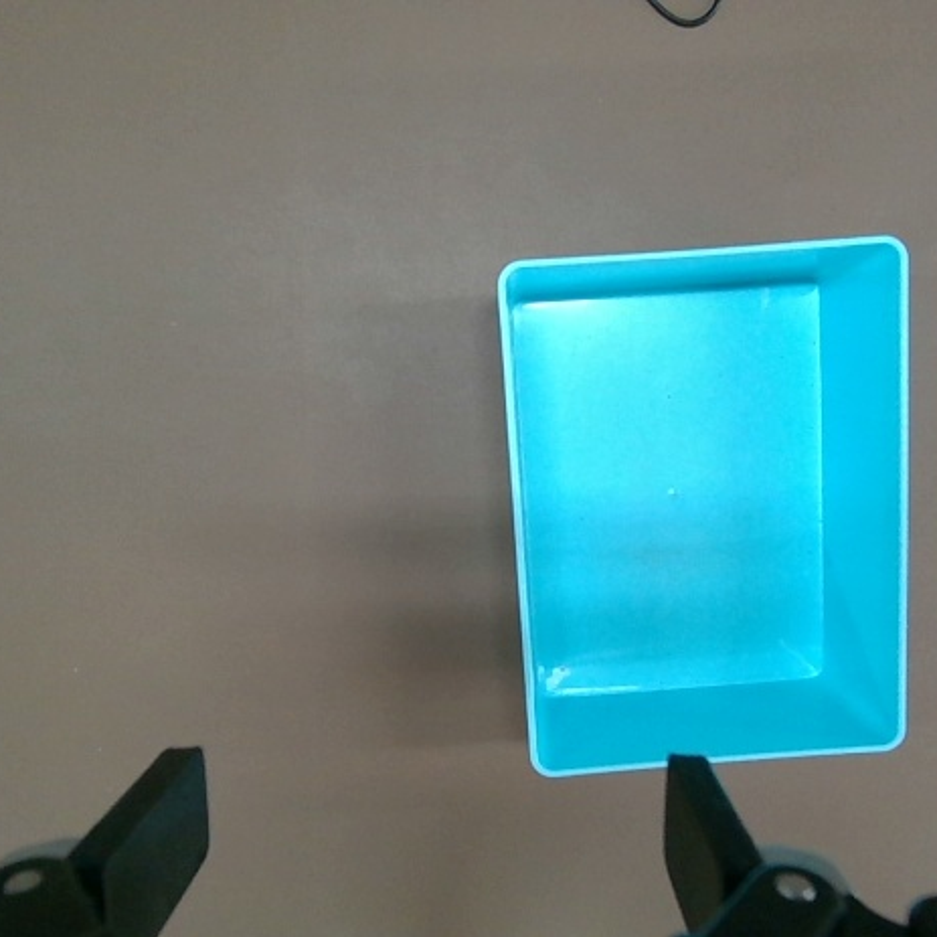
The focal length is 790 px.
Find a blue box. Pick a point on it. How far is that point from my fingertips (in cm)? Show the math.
Where the fingertips would meet: pixel (443, 774), depth ≈ 16.4 cm
Blue box: pixel (707, 399), depth ≈ 56.5 cm
Ahead = object depth - fingertip depth = 56.5 - 16.4 = 40.1 cm
Right of the fingertips ≈ 16.4 cm
Down from the fingertips ≈ -12.4 cm
Total distance = √(ahead² + right² + down²) = √(40.1² + 16.4² + (-12.4)²) = 45.1 cm
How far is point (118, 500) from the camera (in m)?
0.573
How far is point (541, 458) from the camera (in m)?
0.570
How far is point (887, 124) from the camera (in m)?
0.542
